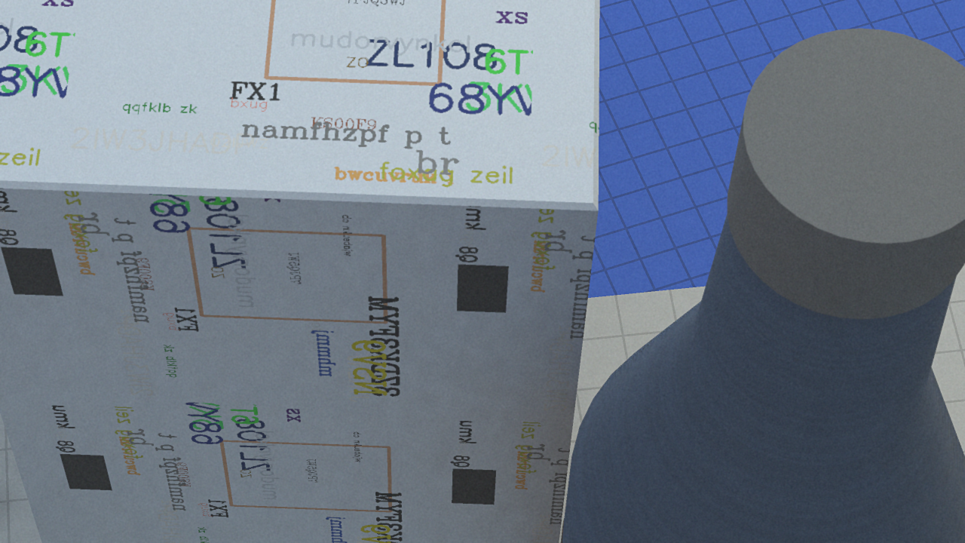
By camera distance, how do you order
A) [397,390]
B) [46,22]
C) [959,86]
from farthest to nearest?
[397,390], [46,22], [959,86]

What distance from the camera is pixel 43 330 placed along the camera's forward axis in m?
0.376

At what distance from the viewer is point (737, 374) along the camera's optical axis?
11.95 inches

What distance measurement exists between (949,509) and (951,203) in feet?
0.265

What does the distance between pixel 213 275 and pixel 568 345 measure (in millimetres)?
57

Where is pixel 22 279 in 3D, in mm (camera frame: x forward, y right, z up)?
(363, -70, -1)

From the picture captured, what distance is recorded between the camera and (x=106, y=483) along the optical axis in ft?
1.387

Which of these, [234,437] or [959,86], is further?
[234,437]

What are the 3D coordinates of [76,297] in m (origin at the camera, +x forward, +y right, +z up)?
(0.367, -0.062, -0.004)

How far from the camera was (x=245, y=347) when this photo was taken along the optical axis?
37.9cm

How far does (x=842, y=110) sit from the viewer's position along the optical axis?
0.276 m

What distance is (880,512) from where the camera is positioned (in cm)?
32.2

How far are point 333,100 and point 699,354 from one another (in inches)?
2.81

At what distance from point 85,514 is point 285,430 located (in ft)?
0.173

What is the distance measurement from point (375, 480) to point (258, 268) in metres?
0.072

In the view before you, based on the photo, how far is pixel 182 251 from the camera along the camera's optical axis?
0.354 meters

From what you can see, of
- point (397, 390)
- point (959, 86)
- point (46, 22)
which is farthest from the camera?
point (397, 390)

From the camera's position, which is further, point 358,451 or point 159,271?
point 358,451

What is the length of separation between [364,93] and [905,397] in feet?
0.309

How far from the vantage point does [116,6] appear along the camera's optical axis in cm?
35.7

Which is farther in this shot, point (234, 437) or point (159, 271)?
point (234, 437)

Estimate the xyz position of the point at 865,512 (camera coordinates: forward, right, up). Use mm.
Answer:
(320, 52, -32)

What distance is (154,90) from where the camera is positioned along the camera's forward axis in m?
0.349
